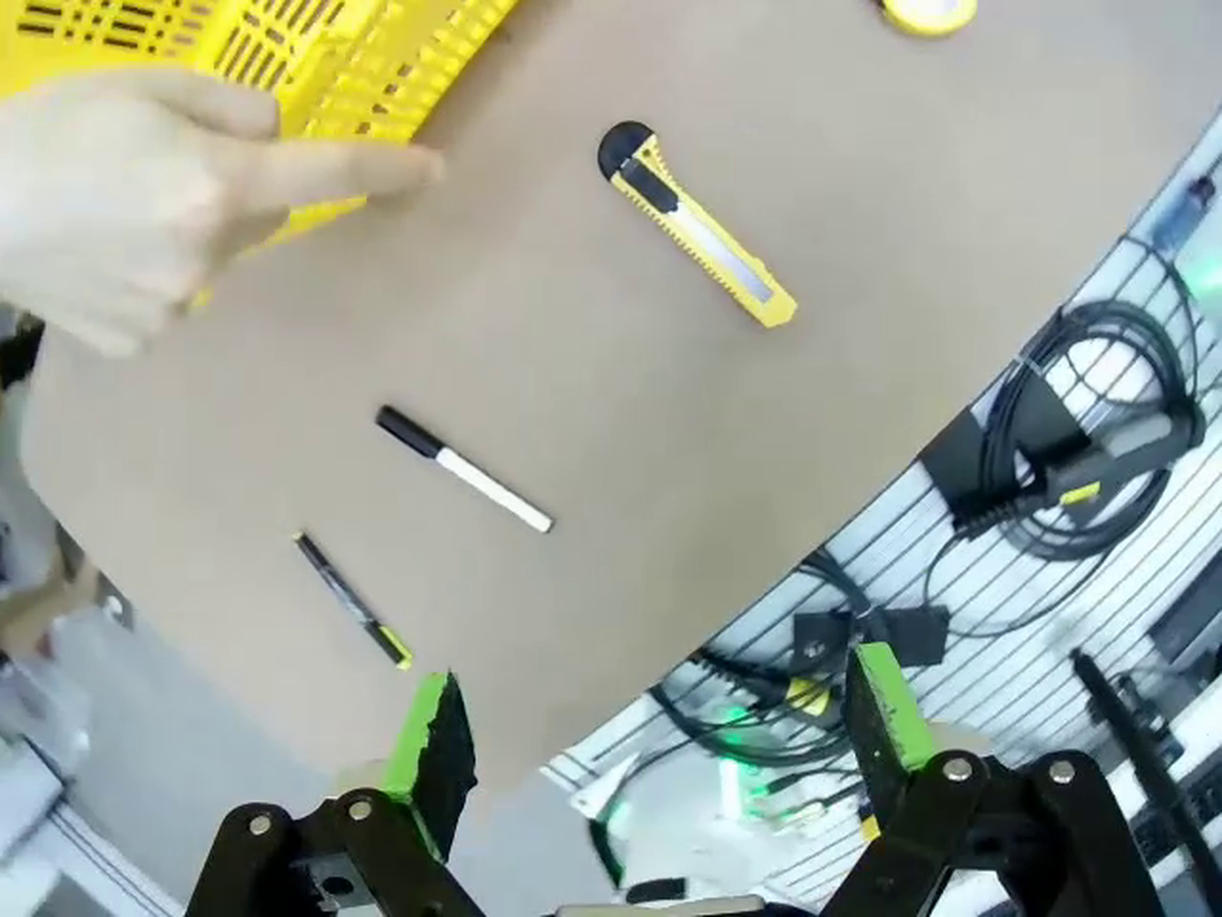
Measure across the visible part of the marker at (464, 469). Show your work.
Real size ≈ 13.7 cm
Edges: (378, 412), (551, 528)
Apparent size = sqrt((551 - 378)^2 + (528 - 412)^2) = 208 px
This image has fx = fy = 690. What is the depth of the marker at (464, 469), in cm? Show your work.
Depth = focal length * real size / apparent size = 690 * 13.7 / 208 = 45.4 cm
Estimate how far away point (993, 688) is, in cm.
61.0
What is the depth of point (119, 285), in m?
0.150
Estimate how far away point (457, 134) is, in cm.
37.5
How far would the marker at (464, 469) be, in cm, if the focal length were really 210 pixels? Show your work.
Depth = focal length * real size / apparent size = 210 * 13.7 / 208 = 13.8 cm
